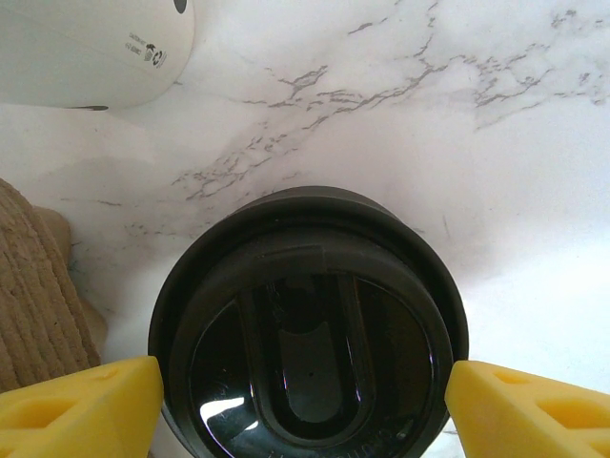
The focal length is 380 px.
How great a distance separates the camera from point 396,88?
13.6 centimetres

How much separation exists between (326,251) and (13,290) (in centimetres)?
7.9

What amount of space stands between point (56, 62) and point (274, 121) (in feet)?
0.24

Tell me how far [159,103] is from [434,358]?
12.8 centimetres

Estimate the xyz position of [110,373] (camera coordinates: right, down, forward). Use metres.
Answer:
(-0.042, 0.031, 0.080)

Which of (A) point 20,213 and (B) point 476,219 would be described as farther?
(B) point 476,219

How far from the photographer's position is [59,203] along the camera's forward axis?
15.2cm

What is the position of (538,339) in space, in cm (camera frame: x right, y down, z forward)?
(9.3, 4.3, 14.9)

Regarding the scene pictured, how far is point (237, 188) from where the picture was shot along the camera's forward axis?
14.6 cm

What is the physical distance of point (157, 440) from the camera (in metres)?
0.17

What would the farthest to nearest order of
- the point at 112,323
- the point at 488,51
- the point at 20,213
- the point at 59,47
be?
the point at 112,323 → the point at 488,51 → the point at 20,213 → the point at 59,47

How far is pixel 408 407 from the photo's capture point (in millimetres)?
94

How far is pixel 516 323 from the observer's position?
0.15 meters

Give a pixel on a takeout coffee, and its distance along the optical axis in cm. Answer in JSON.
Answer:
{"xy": [310, 329], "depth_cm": 9.0}

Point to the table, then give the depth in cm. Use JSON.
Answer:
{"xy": [496, 143], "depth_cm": 13.8}

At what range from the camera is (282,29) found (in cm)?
13.5

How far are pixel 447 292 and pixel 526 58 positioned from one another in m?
0.09

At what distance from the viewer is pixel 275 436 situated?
94 mm

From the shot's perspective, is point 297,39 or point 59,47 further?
point 297,39
